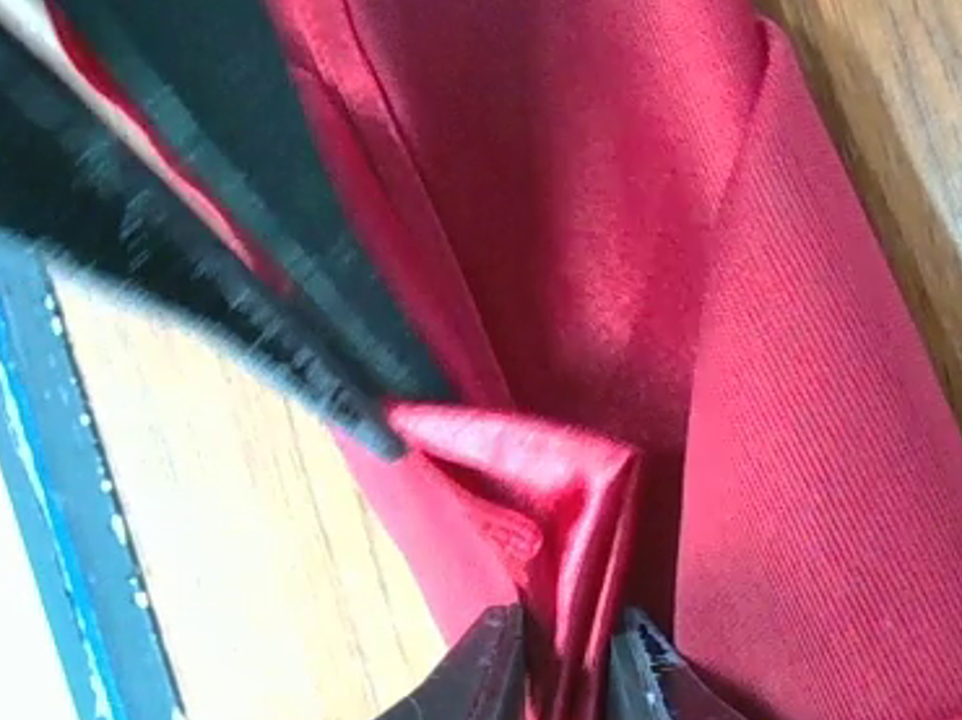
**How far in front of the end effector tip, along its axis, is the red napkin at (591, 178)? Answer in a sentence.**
The fingertips would come level with the red napkin at (591, 178) after a forward move of 3.0 cm.

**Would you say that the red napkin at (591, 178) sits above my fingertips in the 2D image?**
Yes.

